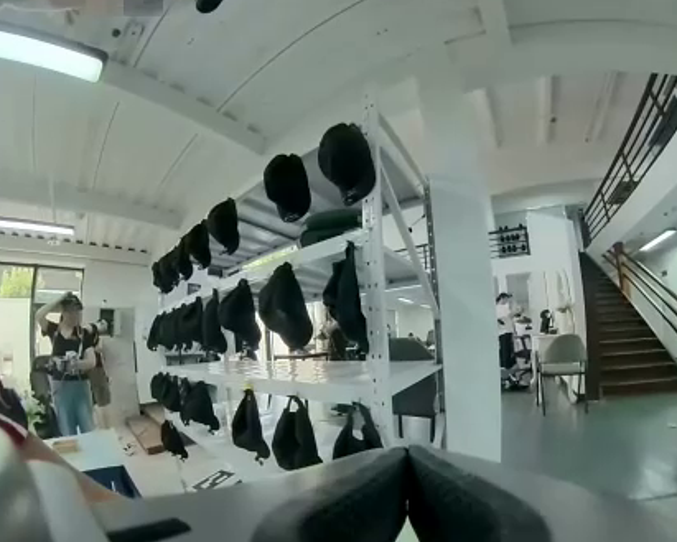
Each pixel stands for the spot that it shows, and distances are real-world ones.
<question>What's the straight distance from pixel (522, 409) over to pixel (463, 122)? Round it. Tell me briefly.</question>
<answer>Around 2.6 m, point to point.</answer>
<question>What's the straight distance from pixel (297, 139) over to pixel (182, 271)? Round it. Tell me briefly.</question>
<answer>Around 1.2 m, point to point.</answer>
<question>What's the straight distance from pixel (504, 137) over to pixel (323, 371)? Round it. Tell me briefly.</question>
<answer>Around 6.1 m, point to point.</answer>
